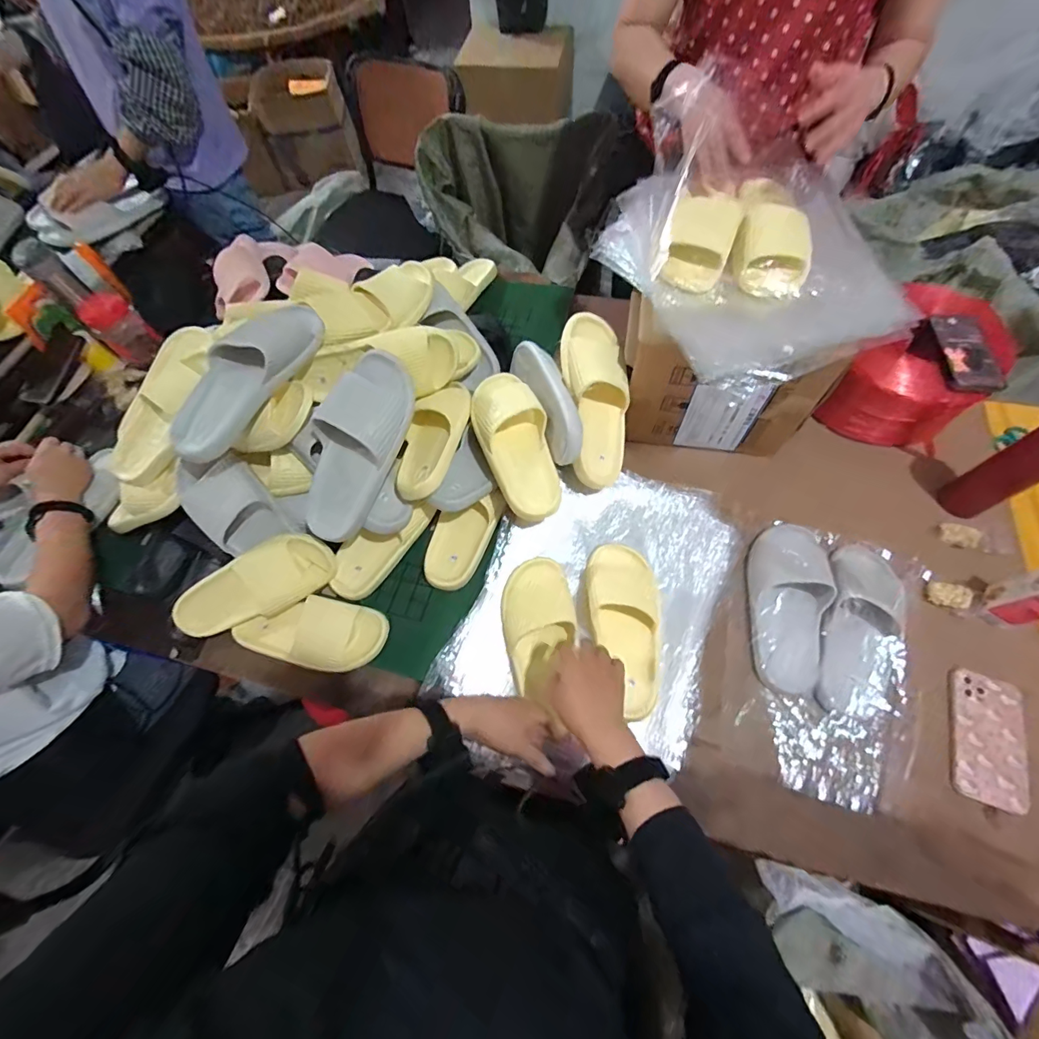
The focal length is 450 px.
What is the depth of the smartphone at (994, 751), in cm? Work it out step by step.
Edges: (989, 677), (992, 808)
Physical size across the view ~ 17.3 cm
Size in pixels = sqrt((992 - 989)**2 + (808 - 677)**2) = 131 px
Distance = focal length * physical size / size in pixels = 450 * 17.3 / 131 = 59.4 cm
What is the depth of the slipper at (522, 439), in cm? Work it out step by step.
Edges: (489, 376), (550, 516)
Physical size across the view ~ 23.8 cm
Size in pixels = sqrt((550 - 489)**2 + (516 - 376)**2) = 153 px
Distance = focal length * physical size / size in pixels = 450 * 23.8 / 153 = 70.0 cm
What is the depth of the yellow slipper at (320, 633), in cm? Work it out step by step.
Edges: (237, 625), (373, 660)
Physical size across the view ~ 21.5 cm
Size in pixels = sqrt((373 - 237)**2 + (660 - 625)**2) = 140 px
Distance = focal length * physical size / size in pixels = 450 * 21.5 / 140 = 69.1 cm
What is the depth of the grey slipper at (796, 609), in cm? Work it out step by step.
Edges: (785, 523), (800, 697)
Physical size across the view ~ 25.5 cm
Size in pixels = sqrt((800 - 785)**2 + (697 - 523)**2) = 175 px
Distance = focal length * physical size / size in pixels = 450 * 25.5 / 175 = 65.6 cm
